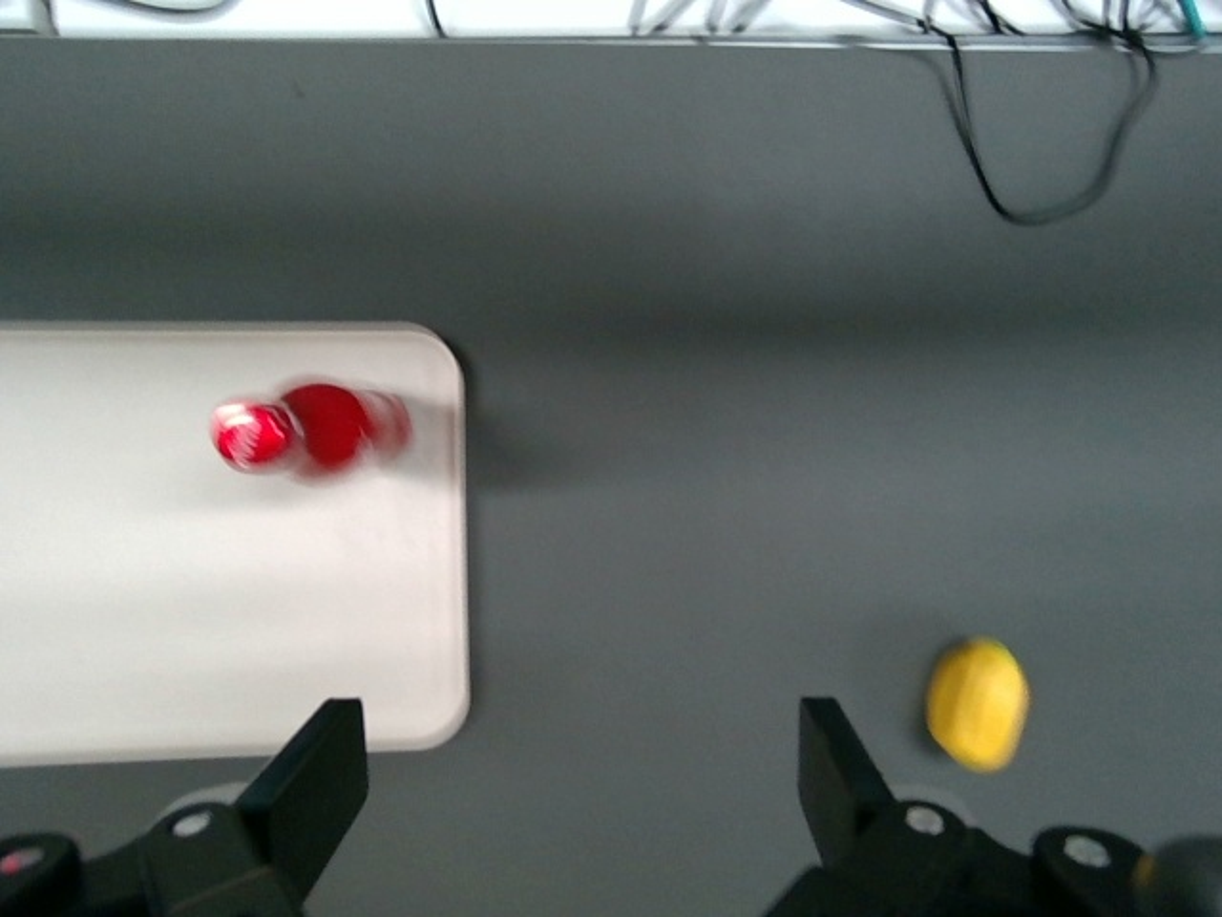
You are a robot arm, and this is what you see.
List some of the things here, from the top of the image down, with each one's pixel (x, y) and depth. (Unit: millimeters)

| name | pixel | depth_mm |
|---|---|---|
| red plastic bottle | [314, 428] | 321 |
| white tray | [159, 600] | 456 |
| yellow mango | [976, 694] | 462 |

